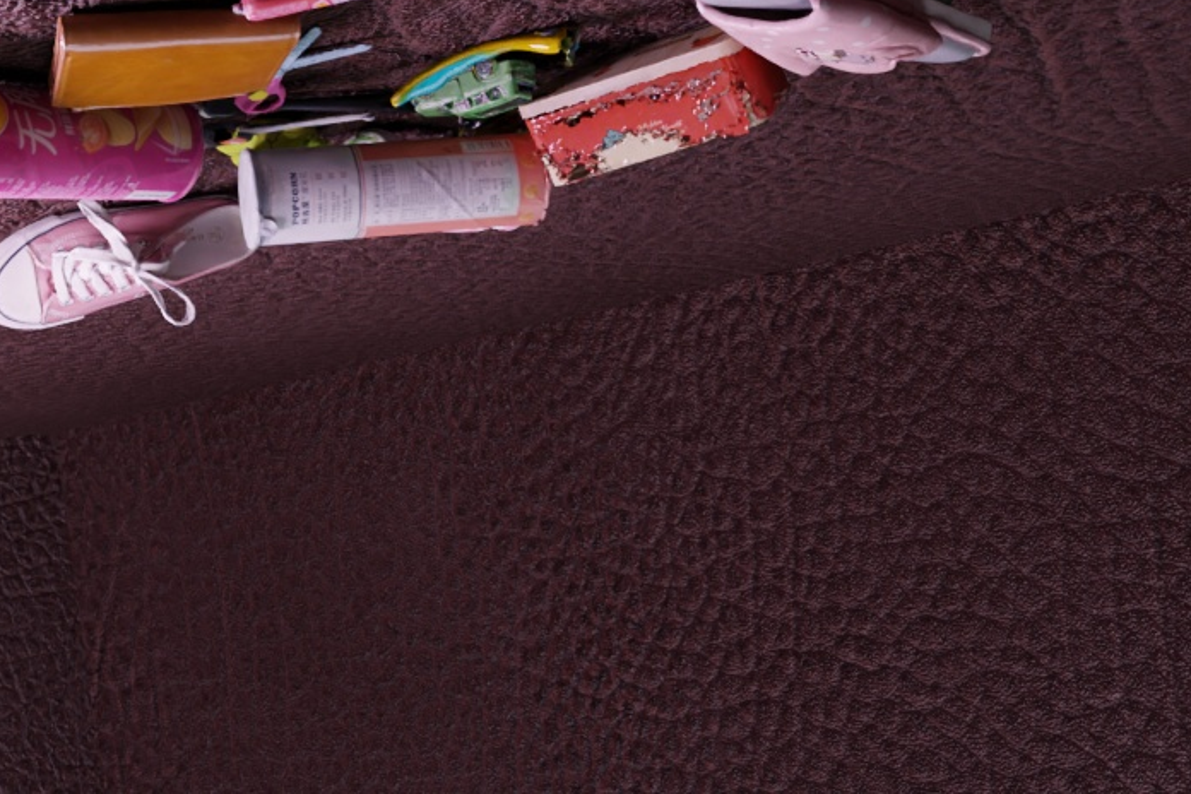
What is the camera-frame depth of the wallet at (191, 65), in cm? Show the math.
Edge pixels: (52, 57), (294, 46)
Actual span across the view: about 13.8 cm
Span in the image = sqrt((294 - 52)^2 + (57 - 46)^2) = 242 px
Focal length: about 1570 px
Depth = focal length * actual span / span in the image = 1570 * 13.8 / 242 = 89.5 cm
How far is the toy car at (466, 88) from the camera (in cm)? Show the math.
Edge pixels: (415, 111), (536, 69)
Actual span across the view: about 8.8 cm
Span in the image = sqrt((536 - 415)^2 + (111 - 69)^2) = 128 px
Depth = focal length * actual span / span in the image = 1570 * 8.8 / 128 = 107.9 cm
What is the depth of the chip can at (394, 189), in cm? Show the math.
Edge pixels: (239, 200), (548, 181)
Actual span across the view: about 22.0 cm
Span in the image = sqrt((548 - 239)^2 + (200 - 181)^2) = 310 px
Depth = focal length * actual span / span in the image = 1570 * 22.0 / 310 = 111.4 cm
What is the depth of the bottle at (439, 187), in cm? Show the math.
Edge pixels: (361, 194), (521, 184)
Actual span across the view: about 13.0 cm
Span in the image = sqrt((521 - 361)^2 + (194 - 184)^2) = 160 px
Depth = focal length * actual span / span in the image = 1570 * 13.0 / 160 = 127.6 cm
